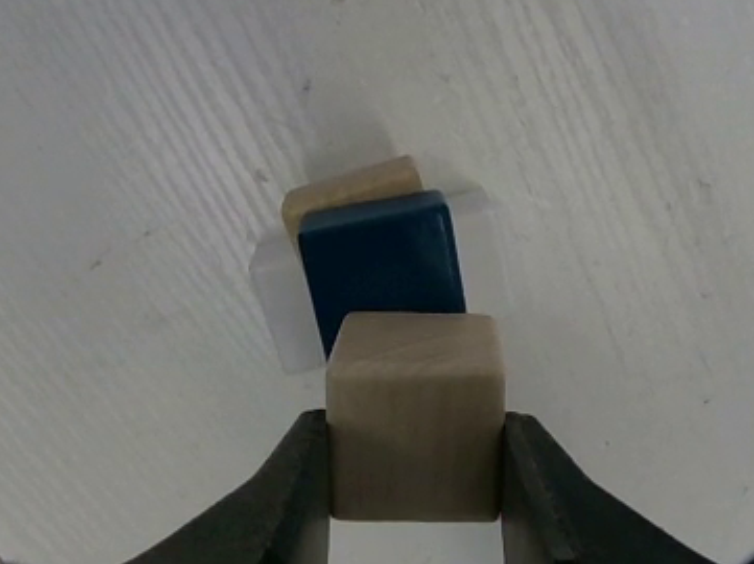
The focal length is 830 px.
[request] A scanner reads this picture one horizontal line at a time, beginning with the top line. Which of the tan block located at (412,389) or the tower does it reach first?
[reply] the tower
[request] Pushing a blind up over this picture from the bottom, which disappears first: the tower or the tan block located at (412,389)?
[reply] the tan block
